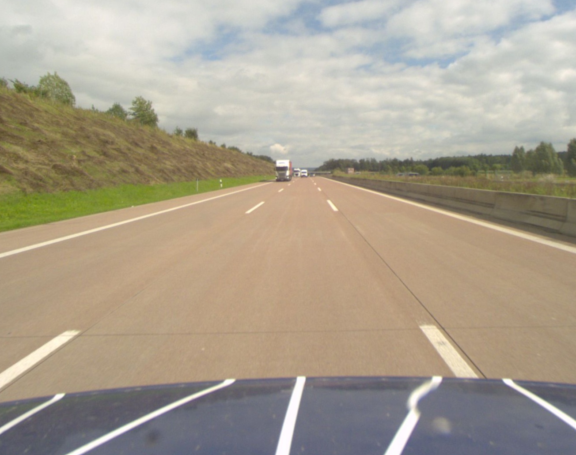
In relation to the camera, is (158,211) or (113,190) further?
(113,190)

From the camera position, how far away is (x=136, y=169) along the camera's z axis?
124 feet

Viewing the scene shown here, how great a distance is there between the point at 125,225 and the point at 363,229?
26.8 ft

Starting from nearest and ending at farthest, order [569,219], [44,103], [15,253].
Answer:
[569,219]
[15,253]
[44,103]

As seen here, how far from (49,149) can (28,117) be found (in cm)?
662

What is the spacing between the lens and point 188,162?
59648 mm

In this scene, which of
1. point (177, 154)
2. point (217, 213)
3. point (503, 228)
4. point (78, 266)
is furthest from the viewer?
point (177, 154)

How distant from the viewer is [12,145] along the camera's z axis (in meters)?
25.1

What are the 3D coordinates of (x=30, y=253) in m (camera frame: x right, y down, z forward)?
(-6.03, 0.54, 9.83)

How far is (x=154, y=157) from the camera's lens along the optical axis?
48.2 metres

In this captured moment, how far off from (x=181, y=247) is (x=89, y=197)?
18.0 meters

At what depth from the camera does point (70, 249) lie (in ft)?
32.3

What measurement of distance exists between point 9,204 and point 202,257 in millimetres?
15281

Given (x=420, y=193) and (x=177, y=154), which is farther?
(x=177, y=154)

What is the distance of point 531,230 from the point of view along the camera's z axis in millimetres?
10196

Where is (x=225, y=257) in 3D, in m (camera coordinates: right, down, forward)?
(-1.26, 0.56, 8.36)

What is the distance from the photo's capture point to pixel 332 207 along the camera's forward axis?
18689 mm

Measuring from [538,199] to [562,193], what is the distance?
605 mm

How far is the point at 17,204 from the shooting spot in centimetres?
1930

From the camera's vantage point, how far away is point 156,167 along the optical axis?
42805mm

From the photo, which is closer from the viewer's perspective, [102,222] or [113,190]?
[102,222]

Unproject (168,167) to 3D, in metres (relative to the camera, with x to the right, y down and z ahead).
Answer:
(-14.04, -7.25, 47.67)

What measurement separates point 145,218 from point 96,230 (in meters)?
3.32
